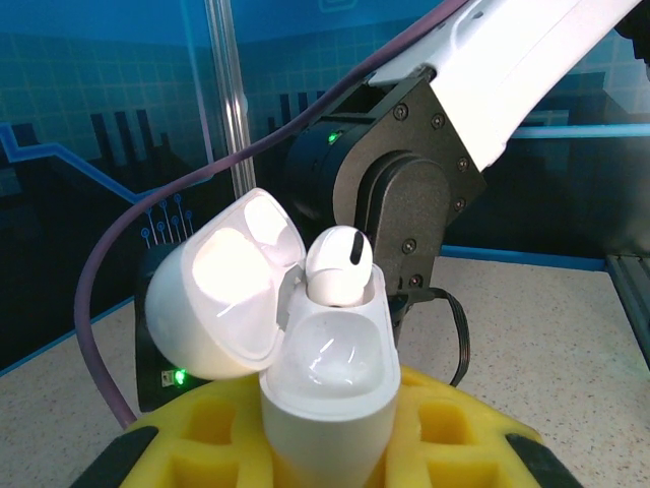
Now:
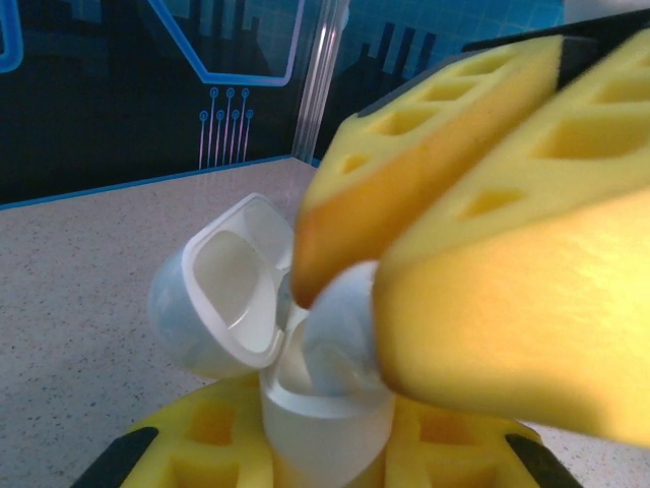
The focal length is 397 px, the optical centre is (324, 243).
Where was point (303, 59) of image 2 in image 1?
[220, 149]
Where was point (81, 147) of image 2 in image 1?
[37, 304]
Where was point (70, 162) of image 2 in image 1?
[30, 321]
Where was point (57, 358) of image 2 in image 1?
out of view
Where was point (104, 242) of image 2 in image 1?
[78, 386]
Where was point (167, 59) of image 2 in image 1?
[93, 198]
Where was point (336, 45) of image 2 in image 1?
[245, 127]
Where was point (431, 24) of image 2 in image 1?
[317, 84]
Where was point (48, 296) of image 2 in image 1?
[31, 460]
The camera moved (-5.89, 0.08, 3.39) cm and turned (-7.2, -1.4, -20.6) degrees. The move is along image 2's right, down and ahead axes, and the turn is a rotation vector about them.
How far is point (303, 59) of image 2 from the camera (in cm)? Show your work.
Same point in image 1: (220, 149)
Lens distortion: small
Without the rotation = (220, 149) rotated by (7.2, 1.4, 20.6) degrees = (276, 65)
Disparity in x = 276 − 303 = -27 px
Pixels from centre = 276 − 324 = -48 px
Depth = (focal length × move right − pixels from centre × move ahead) / disparity = (397 × (-5.89) − (-48) × 3.39) / (-27) = (-2338.33 − (-162.72)) / (-27) = -2175.61 / (-27) = 80.6 cm
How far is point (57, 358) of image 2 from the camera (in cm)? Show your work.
Same point in image 1: out of view, so can't triangulate
Estimated depth ≈ 30.3 cm
